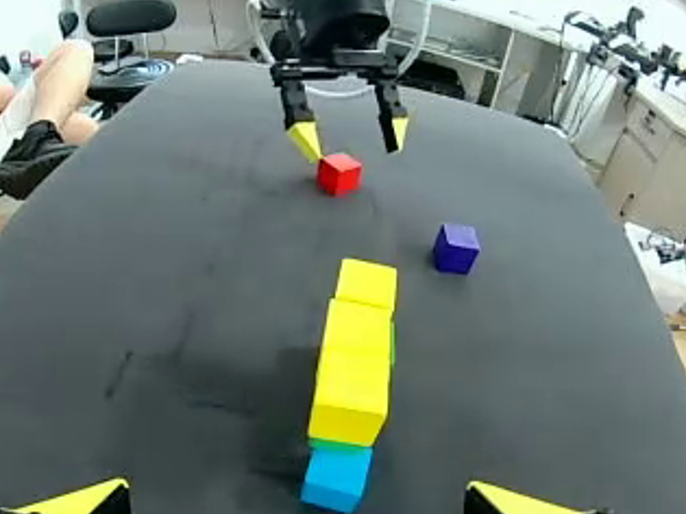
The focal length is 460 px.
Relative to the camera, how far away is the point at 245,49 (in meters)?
2.787

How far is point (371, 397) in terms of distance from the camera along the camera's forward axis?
7.41 inches

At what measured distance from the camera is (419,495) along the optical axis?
0.794 ft

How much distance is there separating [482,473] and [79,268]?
1.109 ft

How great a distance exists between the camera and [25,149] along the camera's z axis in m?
0.754

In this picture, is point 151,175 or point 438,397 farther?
point 151,175

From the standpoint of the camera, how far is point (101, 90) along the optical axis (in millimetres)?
1215

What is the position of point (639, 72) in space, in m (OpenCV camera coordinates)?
(1.435, -0.933, 1.753)

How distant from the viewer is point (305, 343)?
0.315 metres

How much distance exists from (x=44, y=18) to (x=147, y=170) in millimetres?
2434

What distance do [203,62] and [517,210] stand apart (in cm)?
57.6

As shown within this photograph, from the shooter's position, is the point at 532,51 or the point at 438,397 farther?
the point at 532,51

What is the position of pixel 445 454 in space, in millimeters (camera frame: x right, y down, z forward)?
(67, 122, 266)

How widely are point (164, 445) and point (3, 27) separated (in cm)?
248.1

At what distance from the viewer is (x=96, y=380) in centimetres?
25.9

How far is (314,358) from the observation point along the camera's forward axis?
0.306m

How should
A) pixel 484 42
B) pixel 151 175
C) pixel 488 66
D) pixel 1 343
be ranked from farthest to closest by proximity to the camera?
pixel 484 42
pixel 488 66
pixel 151 175
pixel 1 343

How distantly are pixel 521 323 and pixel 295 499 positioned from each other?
0.241 meters

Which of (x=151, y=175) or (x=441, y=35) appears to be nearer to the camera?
(x=151, y=175)

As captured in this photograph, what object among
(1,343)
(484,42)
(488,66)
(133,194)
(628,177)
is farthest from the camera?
(484,42)

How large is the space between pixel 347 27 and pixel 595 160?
2.334 metres

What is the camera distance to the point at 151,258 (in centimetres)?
35.1

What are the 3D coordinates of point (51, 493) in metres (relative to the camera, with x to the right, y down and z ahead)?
(-0.165, 0.131, 0.196)
